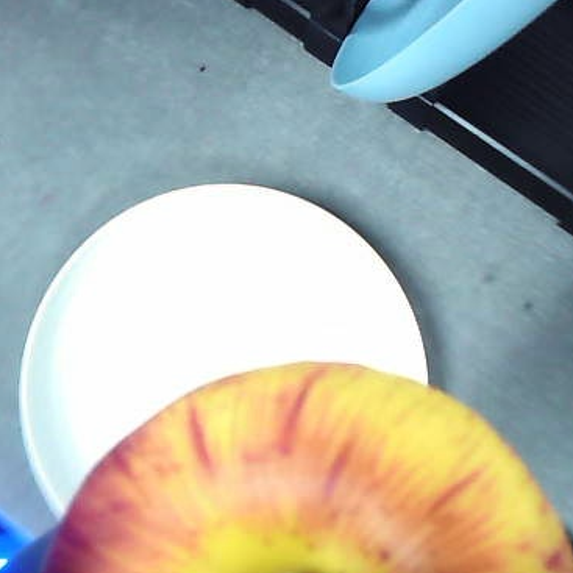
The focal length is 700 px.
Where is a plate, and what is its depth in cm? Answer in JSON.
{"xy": [211, 331], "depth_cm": 37.3}
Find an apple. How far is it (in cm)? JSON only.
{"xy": [311, 567], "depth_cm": 8.1}
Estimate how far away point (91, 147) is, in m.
0.390
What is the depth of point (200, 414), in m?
0.087
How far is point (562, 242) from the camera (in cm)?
37.2
